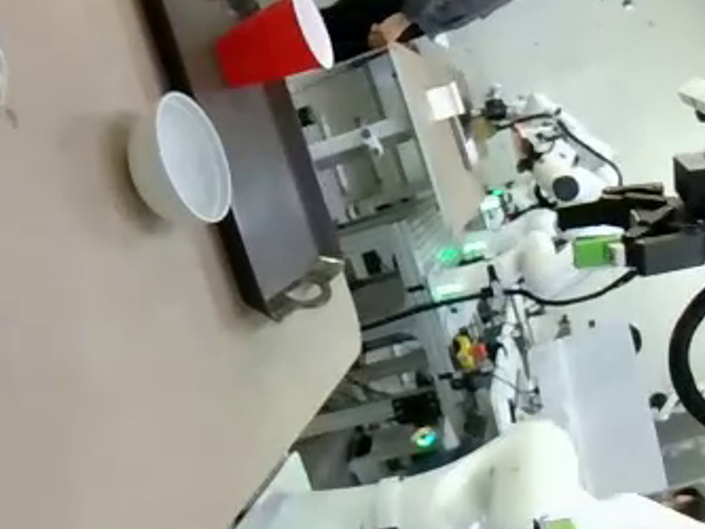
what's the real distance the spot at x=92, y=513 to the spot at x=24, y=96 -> Close to 0.33 m.
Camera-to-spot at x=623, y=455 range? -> I'd estimate 2.33 m.
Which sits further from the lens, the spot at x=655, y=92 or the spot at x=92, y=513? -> My answer is the spot at x=655, y=92.
